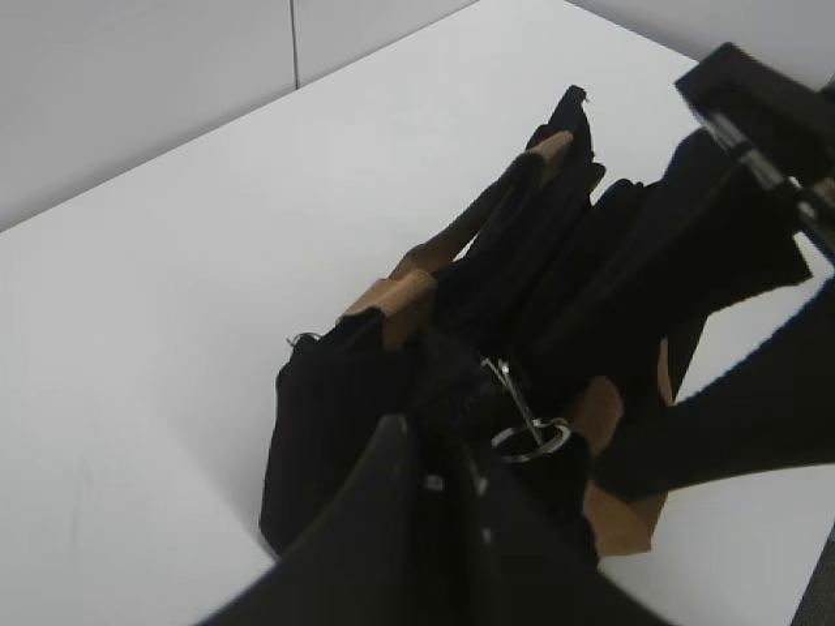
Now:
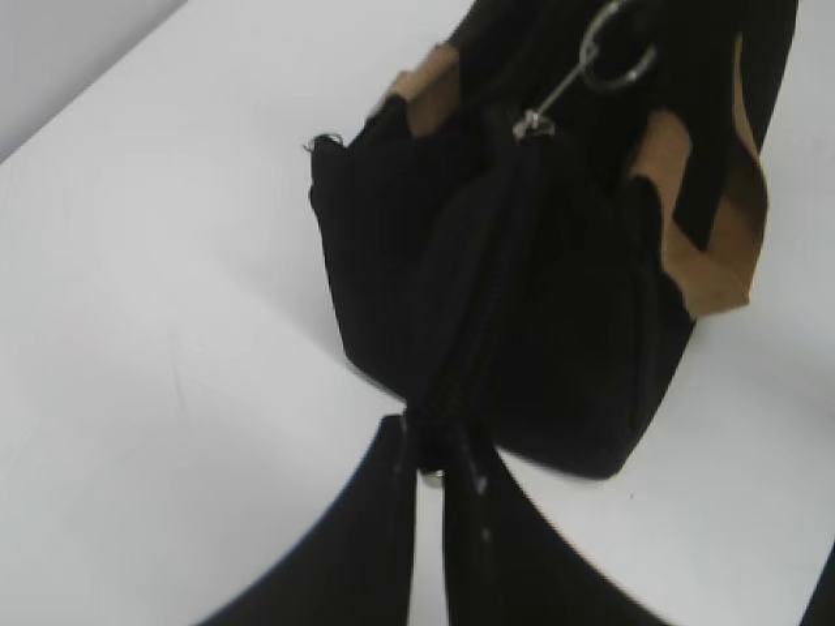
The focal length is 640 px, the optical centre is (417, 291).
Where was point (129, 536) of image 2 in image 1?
out of view
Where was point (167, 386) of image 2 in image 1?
[61, 520]
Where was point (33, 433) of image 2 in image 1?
out of view
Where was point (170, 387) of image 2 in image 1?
[63, 522]
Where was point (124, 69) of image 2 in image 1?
[121, 195]
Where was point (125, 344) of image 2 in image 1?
[32, 464]
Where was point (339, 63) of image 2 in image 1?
[323, 241]
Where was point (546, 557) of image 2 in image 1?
on the gripper
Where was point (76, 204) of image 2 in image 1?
[30, 307]
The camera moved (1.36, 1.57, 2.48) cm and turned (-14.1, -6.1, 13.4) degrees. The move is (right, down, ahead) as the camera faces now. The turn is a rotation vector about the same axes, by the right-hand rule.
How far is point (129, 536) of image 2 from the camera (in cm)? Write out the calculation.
Same point in image 1: out of view, so can't triangulate
Depth: about 34.4 cm
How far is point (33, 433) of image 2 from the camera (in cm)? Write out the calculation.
Same point in image 1: out of view, so can't triangulate
Depth: about 38.1 cm
